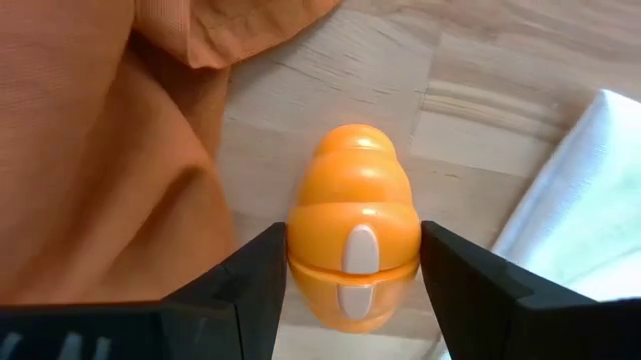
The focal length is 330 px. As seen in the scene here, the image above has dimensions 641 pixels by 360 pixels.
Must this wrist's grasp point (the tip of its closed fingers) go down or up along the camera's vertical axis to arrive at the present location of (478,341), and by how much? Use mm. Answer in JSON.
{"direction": "down", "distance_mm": 17}

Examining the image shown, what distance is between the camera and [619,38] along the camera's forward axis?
11.5 centimetres

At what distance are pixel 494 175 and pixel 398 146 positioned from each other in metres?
0.042

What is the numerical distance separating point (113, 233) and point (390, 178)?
87mm

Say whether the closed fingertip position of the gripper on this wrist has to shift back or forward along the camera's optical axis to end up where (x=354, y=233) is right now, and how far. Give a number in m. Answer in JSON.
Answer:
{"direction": "back", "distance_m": 0.019}

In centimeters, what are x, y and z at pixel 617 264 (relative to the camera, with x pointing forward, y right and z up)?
(13.3, 11.9, -3.5)

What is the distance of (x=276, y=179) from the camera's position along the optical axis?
0.411 ft

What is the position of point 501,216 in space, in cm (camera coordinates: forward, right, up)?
(13.6, 7.3, -1.5)

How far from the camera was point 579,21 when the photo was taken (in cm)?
11.2

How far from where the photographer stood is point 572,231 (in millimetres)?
126

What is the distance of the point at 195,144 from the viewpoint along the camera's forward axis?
10.8cm

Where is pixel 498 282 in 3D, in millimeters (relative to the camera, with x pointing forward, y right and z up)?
(65, 34, -21)

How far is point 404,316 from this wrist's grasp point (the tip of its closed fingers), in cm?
6.7

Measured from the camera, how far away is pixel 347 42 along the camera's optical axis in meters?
0.110

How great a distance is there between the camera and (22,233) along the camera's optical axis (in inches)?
2.81

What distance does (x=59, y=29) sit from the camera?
0.200ft

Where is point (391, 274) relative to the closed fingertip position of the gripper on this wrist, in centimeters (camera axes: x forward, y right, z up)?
(-1.4, 0.8, -0.9)

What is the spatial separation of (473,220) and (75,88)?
13.8 centimetres

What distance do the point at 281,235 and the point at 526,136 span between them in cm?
10.0

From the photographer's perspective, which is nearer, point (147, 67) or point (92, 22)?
point (92, 22)

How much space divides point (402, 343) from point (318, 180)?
0.107 m

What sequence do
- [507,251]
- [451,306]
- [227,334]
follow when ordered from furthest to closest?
1. [507,251]
2. [451,306]
3. [227,334]

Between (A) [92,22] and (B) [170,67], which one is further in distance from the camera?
(B) [170,67]

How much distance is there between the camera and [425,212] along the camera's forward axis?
13.4 cm

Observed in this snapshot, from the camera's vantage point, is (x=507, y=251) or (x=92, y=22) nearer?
(x=92, y=22)

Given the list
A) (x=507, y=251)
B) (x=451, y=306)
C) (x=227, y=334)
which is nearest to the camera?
(x=227, y=334)

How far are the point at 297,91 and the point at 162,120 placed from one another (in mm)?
45
